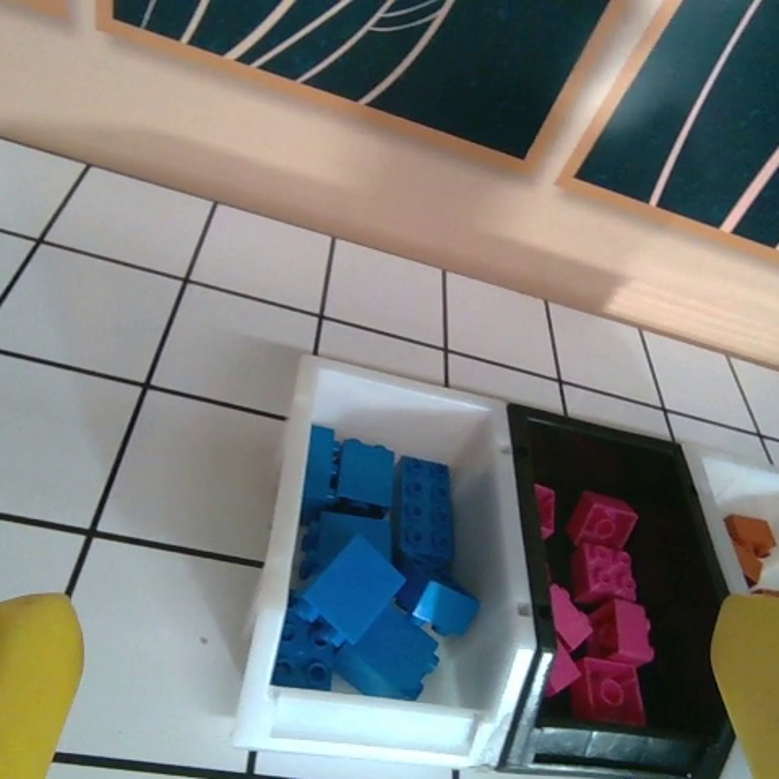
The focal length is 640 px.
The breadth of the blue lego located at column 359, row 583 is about 4.0 centimeters.
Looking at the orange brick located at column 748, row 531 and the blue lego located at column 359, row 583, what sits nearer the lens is the blue lego.
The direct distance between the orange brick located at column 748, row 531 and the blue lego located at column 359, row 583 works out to 29.6 centimeters.
